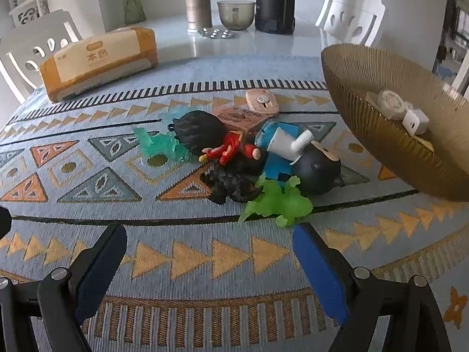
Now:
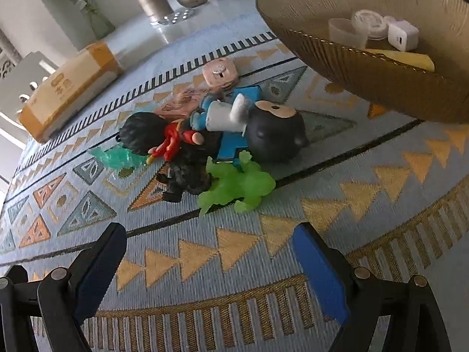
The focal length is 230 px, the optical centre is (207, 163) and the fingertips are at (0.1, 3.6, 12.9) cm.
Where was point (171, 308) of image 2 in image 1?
[197, 302]
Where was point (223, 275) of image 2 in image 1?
[254, 278]
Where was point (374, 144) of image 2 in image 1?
[379, 199]
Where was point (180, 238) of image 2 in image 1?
[214, 238]
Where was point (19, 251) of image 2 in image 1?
[0, 204]
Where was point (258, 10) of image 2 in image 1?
[323, 63]
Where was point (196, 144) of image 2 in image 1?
[253, 159]
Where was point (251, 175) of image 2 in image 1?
[294, 197]
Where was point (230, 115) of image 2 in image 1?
[292, 144]
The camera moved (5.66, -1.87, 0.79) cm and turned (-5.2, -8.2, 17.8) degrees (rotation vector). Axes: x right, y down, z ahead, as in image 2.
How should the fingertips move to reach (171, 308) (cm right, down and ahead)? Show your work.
Same point in image 1: (197, 302)
Lens distortion: too large to triangulate
Estimated depth ≈ 11.6 cm
Right of the camera ≈ -2.2 cm
Down from the camera ≈ 8.6 cm
Offset = (right, down, depth) - fingertips = (-2.2, 8.6, 11.6) - (0.1, 3.6, 12.9) = (-2.3, 5.0, -1.3) cm
Is that point where the fingertips would close? no
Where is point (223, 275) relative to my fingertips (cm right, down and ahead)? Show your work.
Same point in image 1: (254, 278)
Lens distortion: too large to triangulate
Estimated depth ≈ 11.9 cm
Right of the camera ≈ 0.9 cm
Down from the camera ≈ 6.4 cm
Offset = (right, down, depth) - fingertips = (0.9, 6.4, 11.9) - (0.1, 3.6, 12.9) = (0.8, 2.8, -1.0) cm
Is that point where the fingertips would close? no
